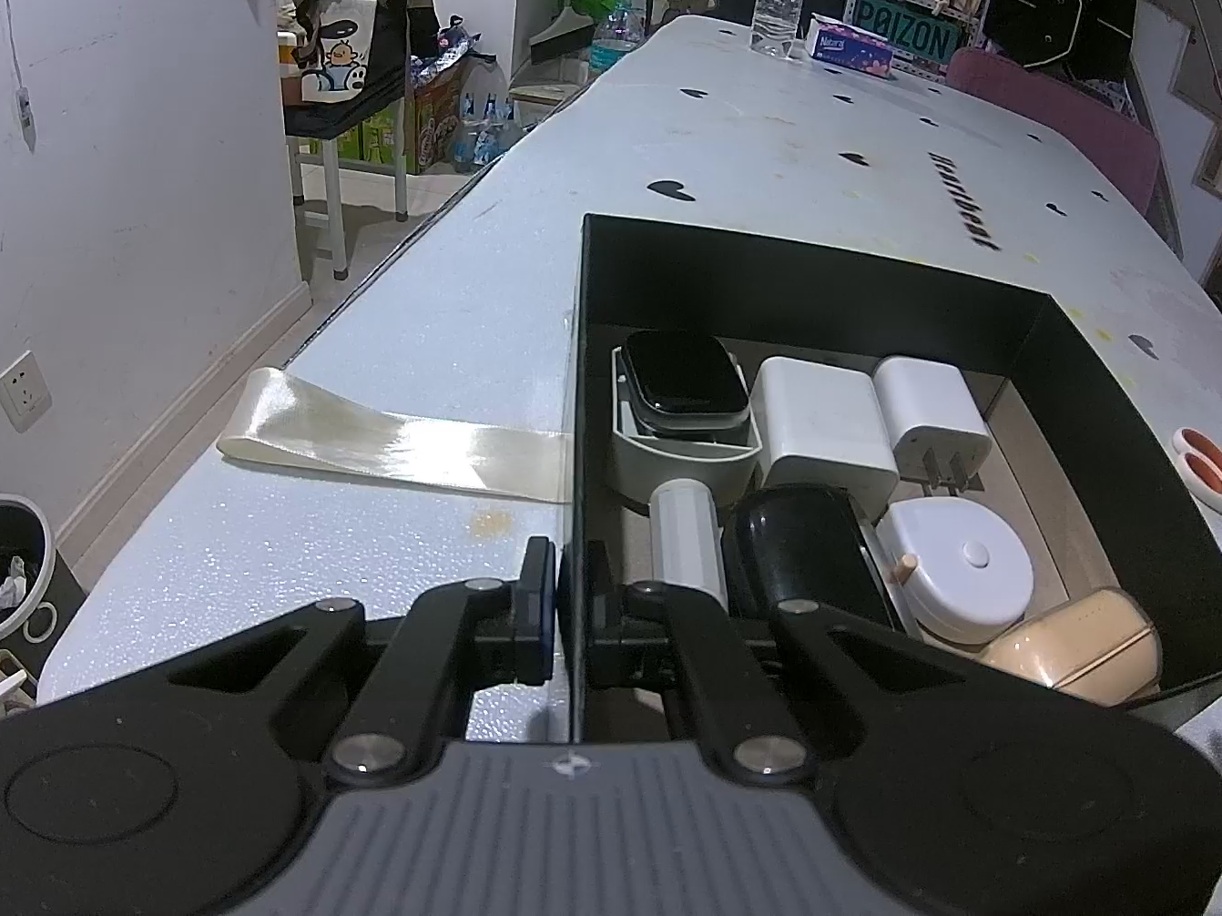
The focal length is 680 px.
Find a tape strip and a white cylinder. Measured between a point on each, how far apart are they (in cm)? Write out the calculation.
Tape strip: at (285, 421), depth ≈ 21.2 cm
White cylinder: at (685, 514), depth ≈ 18.5 cm
Difference in the image plane ≈ 12.9 cm
Depth difference = 21.2 - 18.5 = 2.7 cm
Total distance = √(difference in the image plane² + depth difference²) = √(12.9² + 2.7²) = 13.2 cm
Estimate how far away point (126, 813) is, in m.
0.044
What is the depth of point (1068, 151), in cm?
76.4
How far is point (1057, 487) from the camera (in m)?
0.210
